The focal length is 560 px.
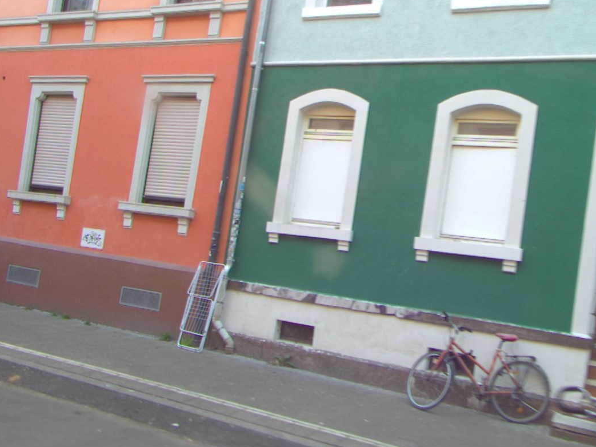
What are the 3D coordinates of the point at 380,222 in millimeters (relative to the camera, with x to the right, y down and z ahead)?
(1135, -22, 7675)

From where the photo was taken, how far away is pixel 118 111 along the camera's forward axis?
34.8 feet

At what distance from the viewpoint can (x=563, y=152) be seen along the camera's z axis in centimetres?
654

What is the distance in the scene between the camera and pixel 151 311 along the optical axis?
9.47m

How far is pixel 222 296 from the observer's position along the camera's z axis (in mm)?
8704

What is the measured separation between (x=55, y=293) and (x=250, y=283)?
4.02m

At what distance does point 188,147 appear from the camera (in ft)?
32.2

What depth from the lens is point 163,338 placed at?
926cm

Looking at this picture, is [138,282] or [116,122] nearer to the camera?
[138,282]

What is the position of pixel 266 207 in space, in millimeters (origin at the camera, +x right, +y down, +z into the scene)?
(-445, -219, 8709)

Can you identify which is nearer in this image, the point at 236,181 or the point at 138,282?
the point at 236,181

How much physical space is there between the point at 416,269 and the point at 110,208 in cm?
568

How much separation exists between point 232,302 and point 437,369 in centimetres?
351

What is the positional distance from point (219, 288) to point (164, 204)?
7.00 ft

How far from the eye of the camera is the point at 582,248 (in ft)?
20.4

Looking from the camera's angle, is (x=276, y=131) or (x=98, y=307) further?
(x=98, y=307)

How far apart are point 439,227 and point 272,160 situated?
2775mm

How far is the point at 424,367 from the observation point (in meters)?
7.04

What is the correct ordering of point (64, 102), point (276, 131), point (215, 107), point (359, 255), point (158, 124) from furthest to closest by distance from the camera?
point (64, 102) > point (158, 124) > point (215, 107) > point (276, 131) > point (359, 255)

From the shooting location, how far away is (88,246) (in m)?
10.5

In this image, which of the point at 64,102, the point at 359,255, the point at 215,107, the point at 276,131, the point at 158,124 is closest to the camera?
the point at 359,255

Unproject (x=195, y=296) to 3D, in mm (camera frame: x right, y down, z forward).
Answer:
(-1490, 1060, 8737)

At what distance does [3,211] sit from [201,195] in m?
4.65
